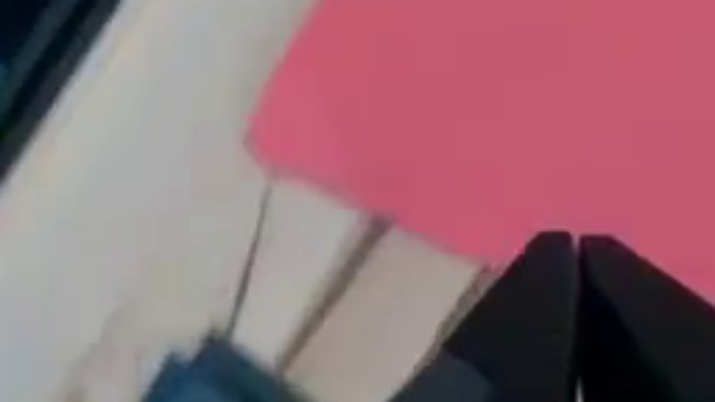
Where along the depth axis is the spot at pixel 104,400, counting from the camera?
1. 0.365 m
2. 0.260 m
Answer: 2
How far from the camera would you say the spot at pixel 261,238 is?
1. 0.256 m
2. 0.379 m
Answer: 1
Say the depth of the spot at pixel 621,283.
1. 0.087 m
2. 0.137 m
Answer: 1
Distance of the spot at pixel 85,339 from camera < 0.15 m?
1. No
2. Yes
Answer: 1
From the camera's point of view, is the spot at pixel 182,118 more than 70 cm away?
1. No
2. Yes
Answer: 1
